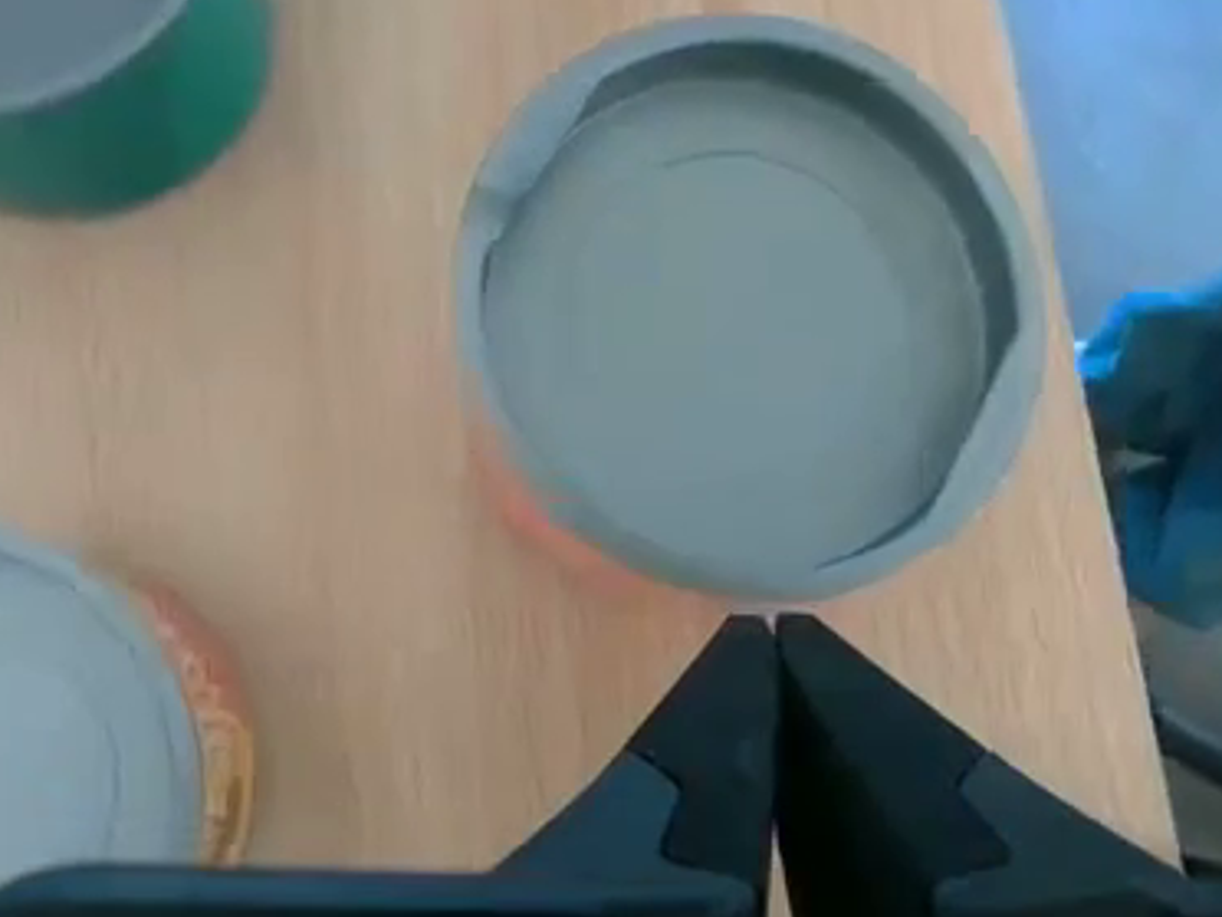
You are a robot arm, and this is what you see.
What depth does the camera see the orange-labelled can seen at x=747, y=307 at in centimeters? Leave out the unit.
12.9
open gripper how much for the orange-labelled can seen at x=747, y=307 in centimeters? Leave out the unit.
6.8
